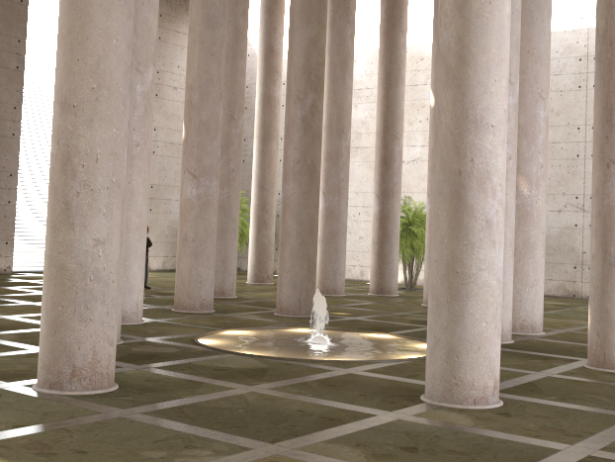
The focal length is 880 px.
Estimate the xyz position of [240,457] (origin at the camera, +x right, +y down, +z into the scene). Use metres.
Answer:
(-0.52, 1.76, 6.94)

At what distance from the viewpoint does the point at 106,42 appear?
30.2ft

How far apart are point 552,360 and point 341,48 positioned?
13.0 metres

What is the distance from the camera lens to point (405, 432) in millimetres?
7984

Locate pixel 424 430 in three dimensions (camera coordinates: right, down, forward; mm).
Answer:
(1071, 1818, 8096)

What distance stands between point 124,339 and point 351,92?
493 inches

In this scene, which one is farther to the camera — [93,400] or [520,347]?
[520,347]

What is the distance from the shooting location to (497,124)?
929 cm

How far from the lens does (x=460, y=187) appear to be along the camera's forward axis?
9.25m

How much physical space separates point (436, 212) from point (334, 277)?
1440cm

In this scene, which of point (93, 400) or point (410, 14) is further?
point (410, 14)

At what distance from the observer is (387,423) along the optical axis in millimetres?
8321

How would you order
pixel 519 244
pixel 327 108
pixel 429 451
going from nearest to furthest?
pixel 429 451, pixel 519 244, pixel 327 108

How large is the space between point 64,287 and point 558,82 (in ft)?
69.0

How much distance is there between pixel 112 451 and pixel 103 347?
248cm

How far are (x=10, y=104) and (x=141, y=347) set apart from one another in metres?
17.1

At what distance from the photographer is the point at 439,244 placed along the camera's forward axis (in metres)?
9.39

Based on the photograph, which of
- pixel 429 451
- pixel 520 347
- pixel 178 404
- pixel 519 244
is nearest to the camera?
pixel 429 451

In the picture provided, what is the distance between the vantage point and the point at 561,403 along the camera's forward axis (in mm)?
9683

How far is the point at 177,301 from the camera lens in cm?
1805

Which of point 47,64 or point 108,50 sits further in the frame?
point 47,64

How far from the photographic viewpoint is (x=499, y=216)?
934 centimetres

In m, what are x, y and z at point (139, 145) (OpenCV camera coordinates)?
(-2.95, -1.50, 15.45)
